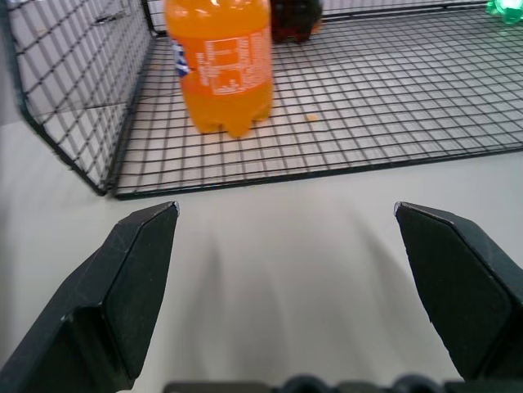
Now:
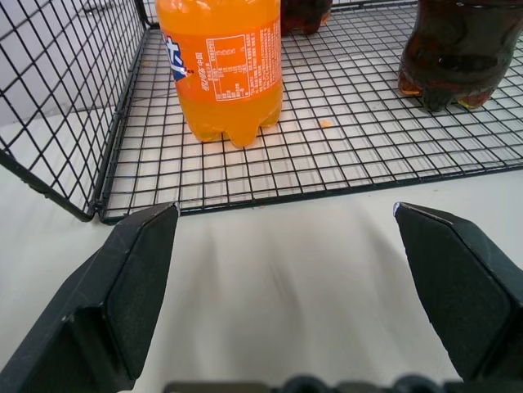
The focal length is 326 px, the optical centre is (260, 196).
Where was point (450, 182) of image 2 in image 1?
[418, 166]
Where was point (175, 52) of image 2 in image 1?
[179, 53]
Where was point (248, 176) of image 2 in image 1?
[242, 161]
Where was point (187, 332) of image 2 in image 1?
[186, 281]
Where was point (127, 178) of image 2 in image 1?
[135, 163]
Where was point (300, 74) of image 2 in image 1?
[291, 76]
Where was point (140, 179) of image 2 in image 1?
[147, 164]
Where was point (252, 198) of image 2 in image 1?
[244, 178]
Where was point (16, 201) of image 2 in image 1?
[39, 181]
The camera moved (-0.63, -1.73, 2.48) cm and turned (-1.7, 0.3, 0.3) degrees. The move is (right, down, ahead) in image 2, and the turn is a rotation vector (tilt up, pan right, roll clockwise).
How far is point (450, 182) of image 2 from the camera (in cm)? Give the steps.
Match in image 1: (418, 166)
Lens distortion: small
With the camera's turn undone = (418, 166) rotated by (1.7, -0.3, -0.3) degrees = (416, 155)
Parallax in x = 416 - 450 = -34 px
Pixels from centre = 416 - 260 = 156 px
Depth = (focal length * move right - pixels from centre * move ahead) / parallax = (326 * (-0.63) - 156 * 2.48) / (-34) = (-205.38 - 386.88) / (-34) = -592.26 / (-34) = 17.4 cm
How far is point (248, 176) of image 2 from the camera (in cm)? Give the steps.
Match in image 1: (242, 161)
Lens distortion: small
With the camera's turn undone = (242, 161) rotated by (1.7, -0.3, -0.3) degrees = (240, 151)
Parallax in y = 151 - 176 = -25 px
Pixels from centre = 151 - 196 = -45 px
Depth = (focal length * move down - pixels from centre * move ahead) / parallax = (326 * (-1.73) - (-45) * 2.48) / (-25) = (-563.98 - (-111.6)) / (-25) = -452.38 / (-25) = 18.1 cm
